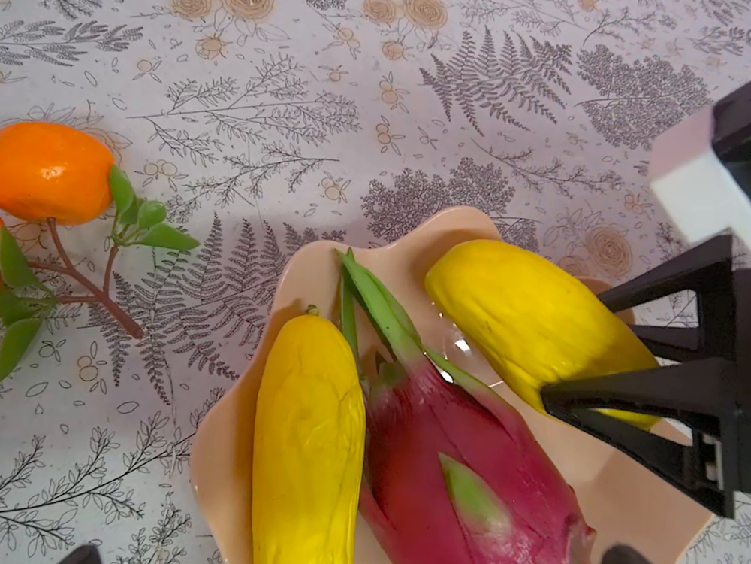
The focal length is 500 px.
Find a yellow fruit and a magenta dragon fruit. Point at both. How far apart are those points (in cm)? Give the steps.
Yellow fruit: at (310, 429), depth ≈ 19.8 cm
Magenta dragon fruit: at (465, 501), depth ≈ 19.9 cm
Difference in the image plane ≈ 6.7 cm
Depth difference = 19.9 - 19.8 = 0.1 cm
Distance = √(difference in the image plane² + depth difference²) = √(6.7² + 0.1²) = 6.7 cm
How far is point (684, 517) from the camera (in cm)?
24.7
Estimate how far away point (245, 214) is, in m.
0.32
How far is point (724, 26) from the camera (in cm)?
51.6
